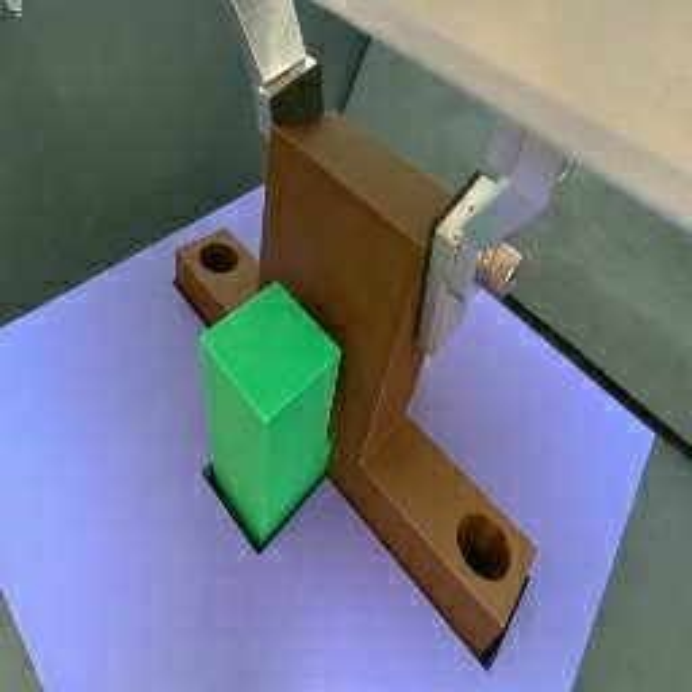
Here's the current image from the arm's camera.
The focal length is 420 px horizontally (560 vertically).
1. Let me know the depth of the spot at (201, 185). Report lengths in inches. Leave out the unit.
12.4
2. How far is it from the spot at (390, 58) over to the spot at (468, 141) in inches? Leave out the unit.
3.8
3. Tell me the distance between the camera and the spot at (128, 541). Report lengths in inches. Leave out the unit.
5.5
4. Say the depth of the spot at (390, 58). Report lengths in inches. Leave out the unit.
14.6
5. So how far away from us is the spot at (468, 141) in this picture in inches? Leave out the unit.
13.2
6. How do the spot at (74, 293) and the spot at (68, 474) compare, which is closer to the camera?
spot at (68, 474)
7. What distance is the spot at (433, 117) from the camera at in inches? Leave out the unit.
13.8
